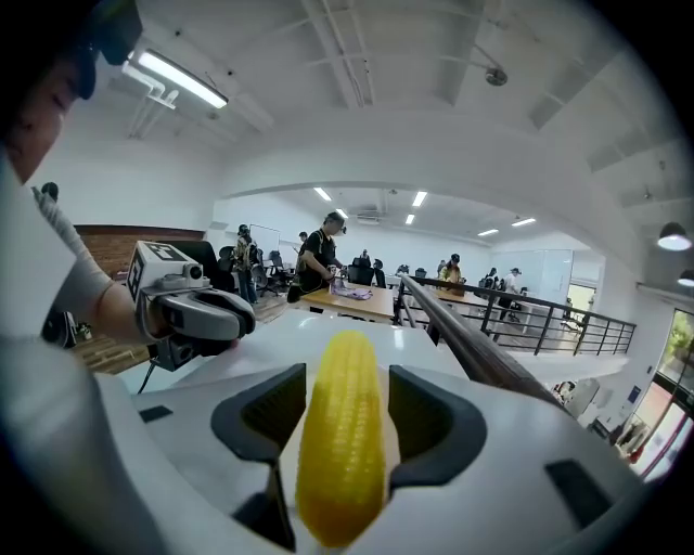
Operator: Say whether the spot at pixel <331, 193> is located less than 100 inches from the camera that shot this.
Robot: Nope
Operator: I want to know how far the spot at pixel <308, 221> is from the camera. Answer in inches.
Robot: 215.3
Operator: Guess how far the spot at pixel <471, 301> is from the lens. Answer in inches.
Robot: 82.3
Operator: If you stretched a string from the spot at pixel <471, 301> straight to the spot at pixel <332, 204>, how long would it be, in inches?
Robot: 171.5
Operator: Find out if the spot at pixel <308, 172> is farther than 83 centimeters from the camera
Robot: Yep
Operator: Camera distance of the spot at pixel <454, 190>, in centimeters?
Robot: 161.7
